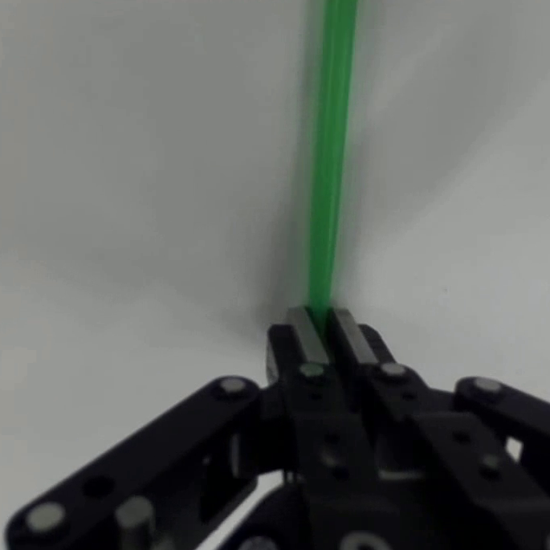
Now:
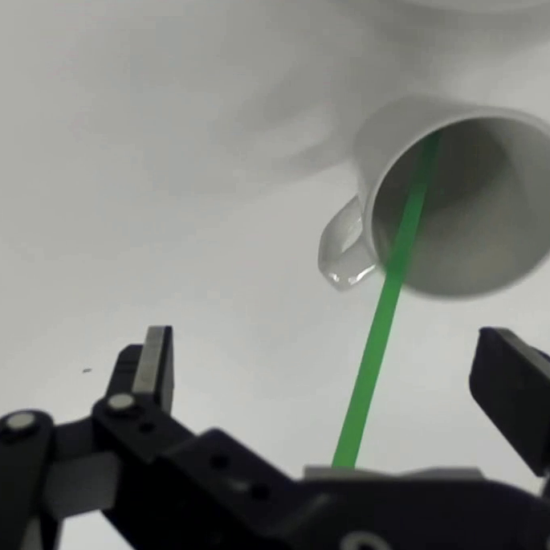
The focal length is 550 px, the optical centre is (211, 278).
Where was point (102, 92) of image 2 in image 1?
out of view
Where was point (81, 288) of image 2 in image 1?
[144, 359]
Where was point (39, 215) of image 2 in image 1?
[10, 218]
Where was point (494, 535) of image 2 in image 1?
on the gripper
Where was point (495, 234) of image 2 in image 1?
out of view
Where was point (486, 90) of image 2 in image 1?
out of view
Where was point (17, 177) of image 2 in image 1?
out of view
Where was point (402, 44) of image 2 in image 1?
out of view
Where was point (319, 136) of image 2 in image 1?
out of view
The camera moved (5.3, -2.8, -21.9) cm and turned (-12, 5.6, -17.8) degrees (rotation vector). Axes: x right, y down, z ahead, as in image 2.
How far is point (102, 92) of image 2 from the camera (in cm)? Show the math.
Match in image 1: out of view, so can't triangulate
Depth by eye ≈ 32.6 cm
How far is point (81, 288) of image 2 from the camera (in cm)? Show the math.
Match in image 1: (144, 359)
Lens distortion: small
Corrected for the turn = (144, 359) rotated by (12, -5.6, 17.8) degrees = (86, 212)
Disparity in y = 212 - 288 = -76 px
Pixels from centre = 212 - 278 = -66 px
Depth = (focal length * move down - pixels from centre * move ahead) / disparity = (550 * (-2.8) - (-66) * (-21.9)) / (-76) = (-1540 - 1445.4) / (-76) = -2985.4 / (-76) = 39.3 cm
